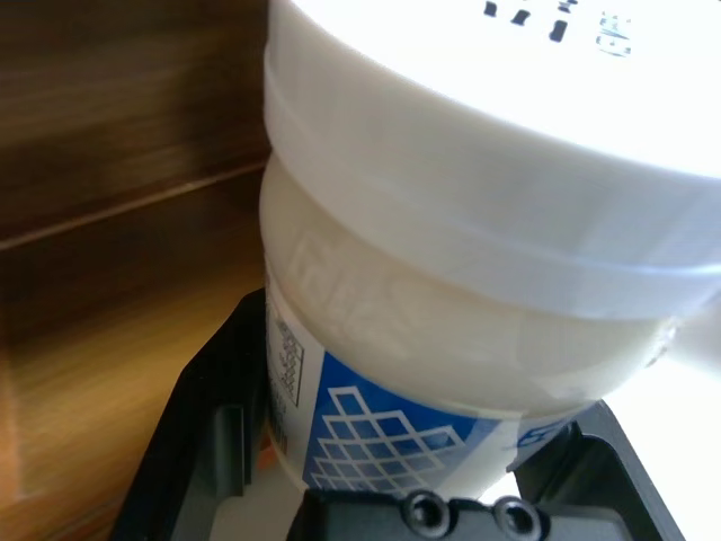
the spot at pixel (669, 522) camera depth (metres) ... 0.06
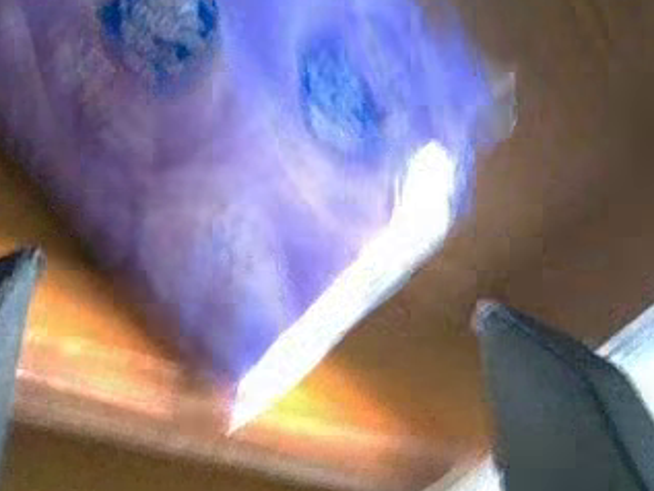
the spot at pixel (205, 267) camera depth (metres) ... 0.13
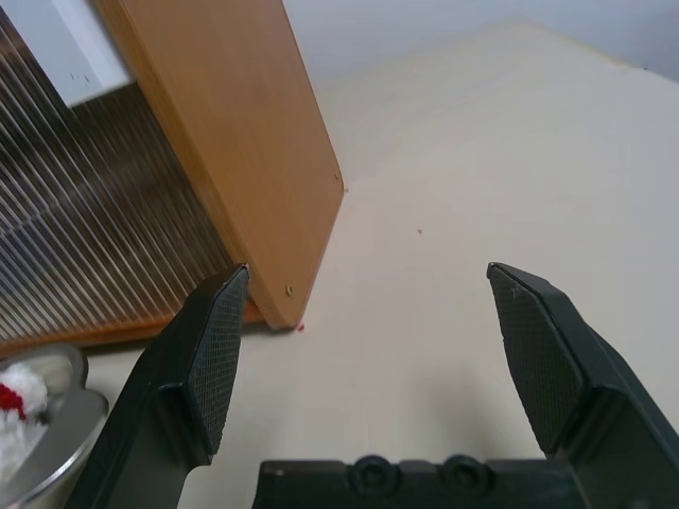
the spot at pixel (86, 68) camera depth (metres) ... 0.15
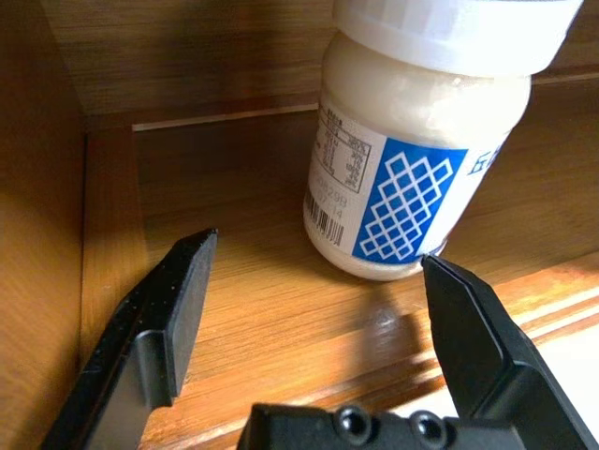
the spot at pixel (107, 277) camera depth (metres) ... 0.13
